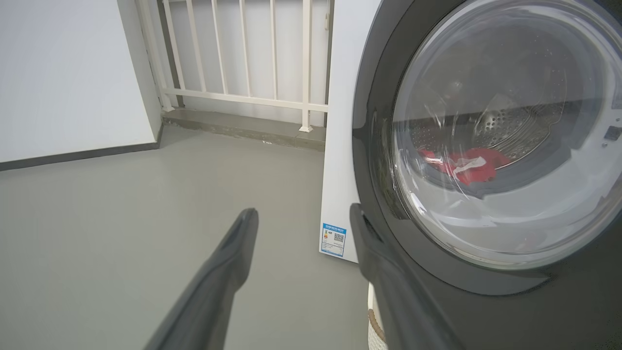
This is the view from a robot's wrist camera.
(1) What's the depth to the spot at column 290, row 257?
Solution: Around 26.3 inches.
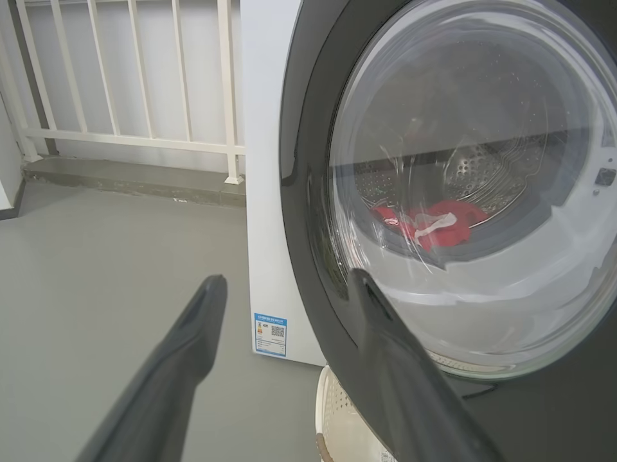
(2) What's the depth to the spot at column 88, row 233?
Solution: Around 40.1 inches.
